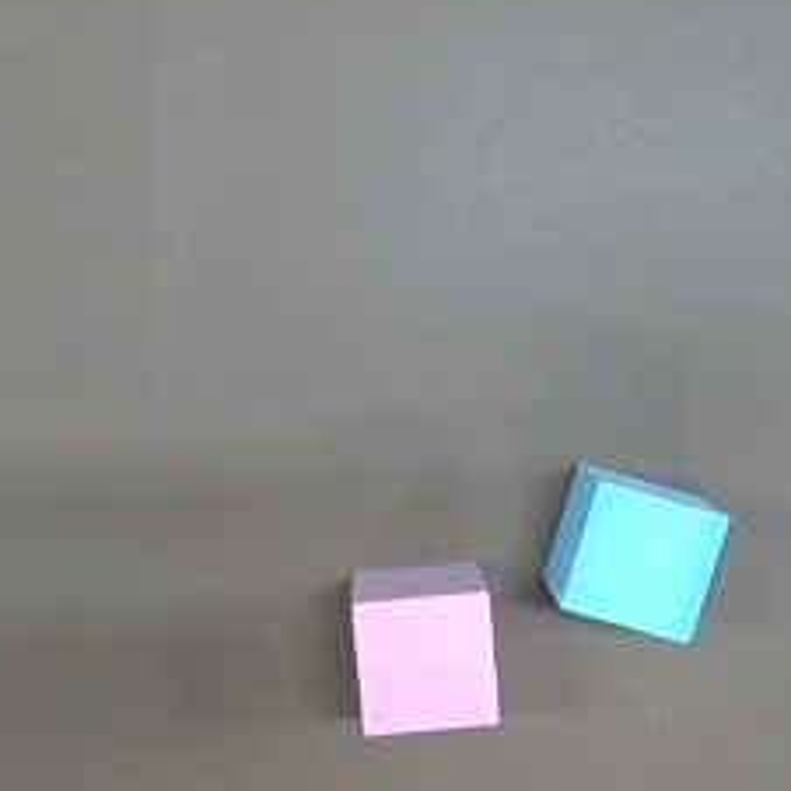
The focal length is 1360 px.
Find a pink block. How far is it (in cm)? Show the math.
Pixel: (421, 649)
Opposite edges: (417, 570), (431, 734)
Apparent size = sqrt((431 - 417)^2 + (734 - 570)^2) = 165 px
Actual size ≈ 7.2 cm
Distance = focal length * actual size / apparent size = 1360 * 7.2 / 165 = 59.3 cm
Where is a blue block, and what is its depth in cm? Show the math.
Pixel: (638, 551)
Opposite edges: (558, 532), (712, 579)
Apparent size = sqrt((712 - 558)^2 + (579 - 532)^2) = 161 px
Actual size ≈ 7.0 cm
Distance = focal length * actual size / apparent size = 1360 * 7.0 / 161 = 59.1 cm
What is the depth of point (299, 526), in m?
0.644
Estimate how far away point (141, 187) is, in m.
0.629
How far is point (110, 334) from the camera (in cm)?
63.5
